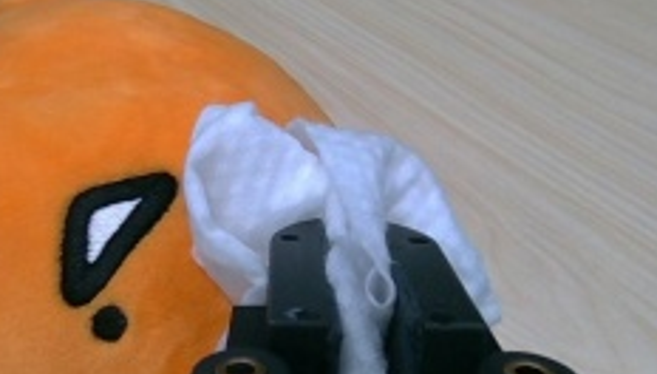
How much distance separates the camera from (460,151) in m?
0.263

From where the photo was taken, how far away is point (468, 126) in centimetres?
27.5

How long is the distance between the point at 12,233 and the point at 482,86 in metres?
0.233

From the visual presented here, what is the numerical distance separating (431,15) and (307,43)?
0.072 m

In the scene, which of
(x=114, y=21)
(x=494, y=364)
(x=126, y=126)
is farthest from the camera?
(x=114, y=21)

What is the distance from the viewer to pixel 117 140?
0.118 metres

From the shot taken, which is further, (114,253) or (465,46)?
(465,46)

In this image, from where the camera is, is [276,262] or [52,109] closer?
[276,262]

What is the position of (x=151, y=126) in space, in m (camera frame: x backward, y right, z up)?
(-0.120, -0.035, 0.012)

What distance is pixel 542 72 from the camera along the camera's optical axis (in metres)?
0.306

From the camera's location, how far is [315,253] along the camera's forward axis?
92 mm

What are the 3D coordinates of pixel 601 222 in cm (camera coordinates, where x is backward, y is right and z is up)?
(-24.2, 10.4, -1.4)

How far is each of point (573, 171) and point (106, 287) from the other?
0.212 meters

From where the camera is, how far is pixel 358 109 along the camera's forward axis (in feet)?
0.913

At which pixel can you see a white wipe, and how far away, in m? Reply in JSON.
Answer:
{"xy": [310, 191], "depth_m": 0.112}

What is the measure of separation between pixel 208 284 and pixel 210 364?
4.1cm

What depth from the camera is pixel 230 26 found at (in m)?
0.317

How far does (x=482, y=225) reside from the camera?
23.6 cm
